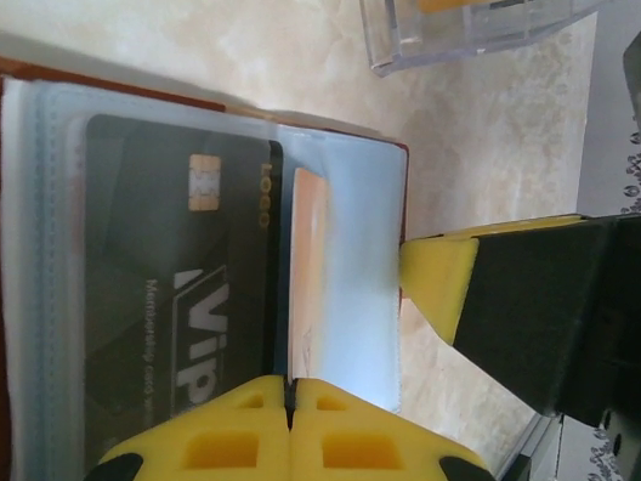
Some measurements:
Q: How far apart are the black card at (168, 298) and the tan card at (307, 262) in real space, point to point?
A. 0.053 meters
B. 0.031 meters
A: B.
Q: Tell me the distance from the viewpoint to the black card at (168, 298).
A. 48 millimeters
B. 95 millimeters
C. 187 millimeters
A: B.
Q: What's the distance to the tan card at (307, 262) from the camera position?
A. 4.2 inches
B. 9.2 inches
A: A.
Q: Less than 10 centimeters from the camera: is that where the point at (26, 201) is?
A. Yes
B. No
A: A.
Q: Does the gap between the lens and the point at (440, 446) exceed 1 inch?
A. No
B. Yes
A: B.
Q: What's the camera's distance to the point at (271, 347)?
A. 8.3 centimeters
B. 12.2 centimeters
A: B.
